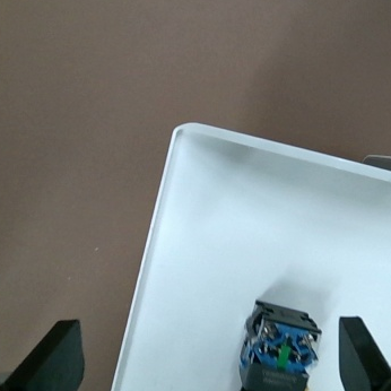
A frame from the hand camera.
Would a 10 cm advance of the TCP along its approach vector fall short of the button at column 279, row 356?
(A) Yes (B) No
(B)
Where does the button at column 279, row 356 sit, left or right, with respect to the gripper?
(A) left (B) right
(B)
